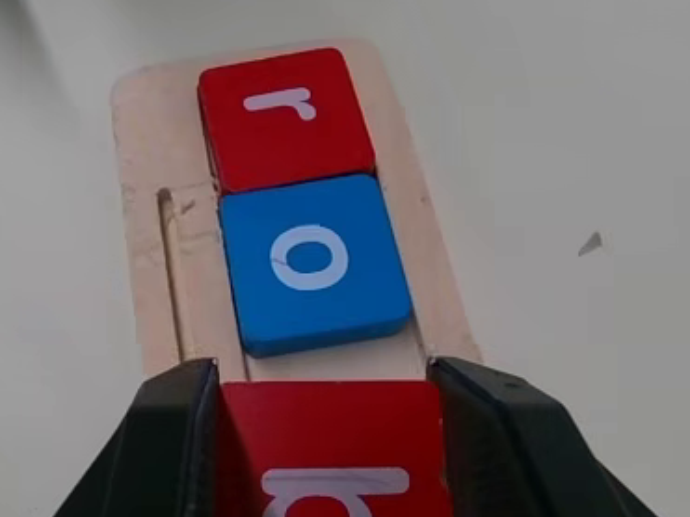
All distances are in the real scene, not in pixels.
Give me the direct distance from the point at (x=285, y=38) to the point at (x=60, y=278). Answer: The point at (x=285, y=38) and the point at (x=60, y=278) sit about 2.9 in from each other.
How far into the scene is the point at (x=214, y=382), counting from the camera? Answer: Relative to the camera, the point at (x=214, y=382) sits at a depth of 3.5 in.
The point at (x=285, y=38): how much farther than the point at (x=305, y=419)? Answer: Taking the point at (x=305, y=419) as the reference, the point at (x=285, y=38) is farther away by 2.6 in.
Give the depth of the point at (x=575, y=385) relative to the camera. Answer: In camera coordinates, the point at (x=575, y=385) has a depth of 5.5 in.
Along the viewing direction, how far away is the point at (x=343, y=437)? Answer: The camera is separated from the point at (x=343, y=437) by 4.0 in.
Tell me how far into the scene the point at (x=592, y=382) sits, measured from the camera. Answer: Seen from the camera, the point at (x=592, y=382) lies at a depth of 5.5 in.
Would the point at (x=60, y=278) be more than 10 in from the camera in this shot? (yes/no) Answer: no
